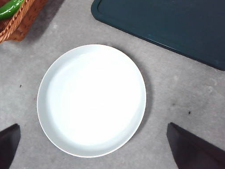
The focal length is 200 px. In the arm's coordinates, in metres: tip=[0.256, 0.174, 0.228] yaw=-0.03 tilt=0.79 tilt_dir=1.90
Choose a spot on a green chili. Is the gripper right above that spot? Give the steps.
Green chili: pixel (1, 8)
Where the gripper would land: (136, 145)
Gap right in the picture: about -0.244 m
Gap up in the picture: about 0.263 m
Picture right, in the arm's axes = (cos(yaw), sin(yaw)) = (cos(-0.03), sin(-0.03)) = (1.000, -0.030)
Picture up, in the arm's axes = (-sin(yaw), cos(yaw)) = (0.030, 1.000)
Move = gap right * picture right + gap up * picture up = -0.244 * (1.000, -0.030) + 0.263 * (0.030, 1.000) = (-0.236, 0.270) m
Target = tip + move = (0.256, 0.174) + (-0.236, 0.270) = (0.020, 0.444) m
Length of the move = sqrt((-0.236)^2 + 0.270^2) = 0.359 m
Lined up (within 0.02 m)? 0.359 >= 0.02, so no
